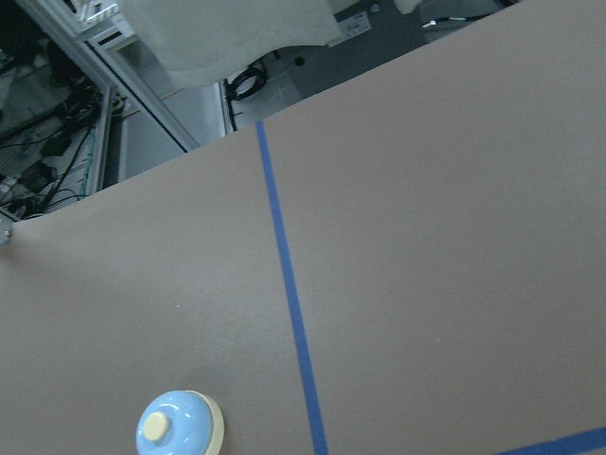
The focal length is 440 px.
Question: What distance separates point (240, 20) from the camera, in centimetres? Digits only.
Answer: 103.3

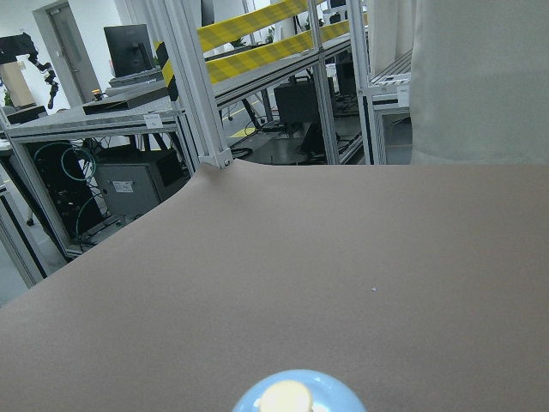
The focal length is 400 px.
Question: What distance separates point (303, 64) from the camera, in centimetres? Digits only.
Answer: 204.0

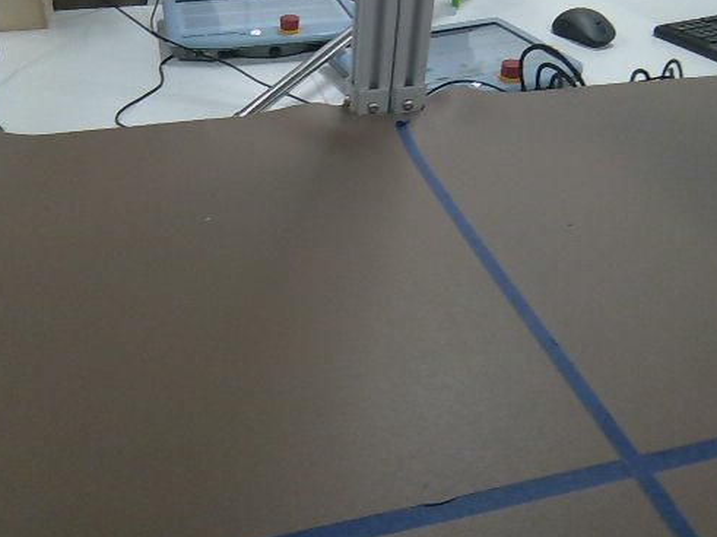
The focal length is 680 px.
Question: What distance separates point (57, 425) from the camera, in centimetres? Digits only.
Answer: 32.3

